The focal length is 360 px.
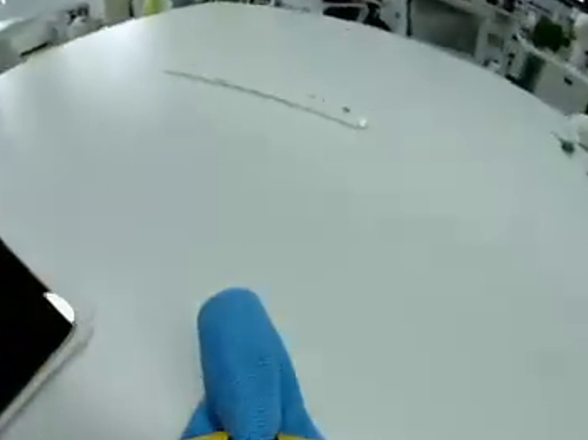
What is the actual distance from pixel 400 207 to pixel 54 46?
16.793ft

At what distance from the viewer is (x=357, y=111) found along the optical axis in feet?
1.291

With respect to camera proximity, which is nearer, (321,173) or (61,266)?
(61,266)

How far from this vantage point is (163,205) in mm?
246

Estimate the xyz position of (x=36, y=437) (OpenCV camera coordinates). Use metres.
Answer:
(-0.126, 0.105, 0.116)

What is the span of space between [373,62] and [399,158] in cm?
31.4

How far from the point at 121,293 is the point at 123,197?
0.092 meters

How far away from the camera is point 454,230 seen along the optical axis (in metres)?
0.263

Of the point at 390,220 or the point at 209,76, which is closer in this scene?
the point at 390,220

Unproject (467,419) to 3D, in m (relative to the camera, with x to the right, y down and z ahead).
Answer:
(0.100, 0.101, 0.154)

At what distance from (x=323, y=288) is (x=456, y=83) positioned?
1.781 feet

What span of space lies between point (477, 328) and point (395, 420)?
8.7cm

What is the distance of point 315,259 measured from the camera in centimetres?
22.3

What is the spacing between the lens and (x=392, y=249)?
238 mm

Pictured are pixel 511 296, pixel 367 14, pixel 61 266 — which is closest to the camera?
pixel 61 266

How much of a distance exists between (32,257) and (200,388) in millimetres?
156

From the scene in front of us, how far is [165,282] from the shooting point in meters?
0.196

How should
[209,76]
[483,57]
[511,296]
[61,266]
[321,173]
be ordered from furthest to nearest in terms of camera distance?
[483,57]
[209,76]
[321,173]
[511,296]
[61,266]

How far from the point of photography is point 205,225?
9.21 inches

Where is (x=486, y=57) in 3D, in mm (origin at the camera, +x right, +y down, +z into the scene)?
(982, -839, 1459)

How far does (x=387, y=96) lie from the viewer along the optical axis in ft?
1.454

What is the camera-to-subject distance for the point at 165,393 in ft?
0.485

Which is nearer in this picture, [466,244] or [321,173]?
[466,244]
